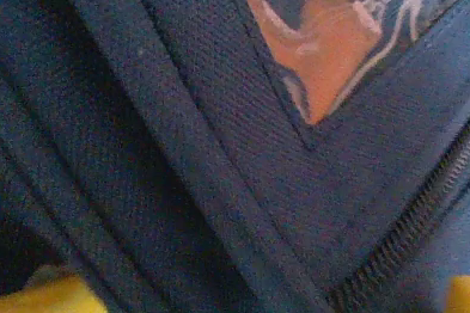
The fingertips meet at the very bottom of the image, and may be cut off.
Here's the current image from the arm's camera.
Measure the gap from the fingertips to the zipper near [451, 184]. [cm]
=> 5.8
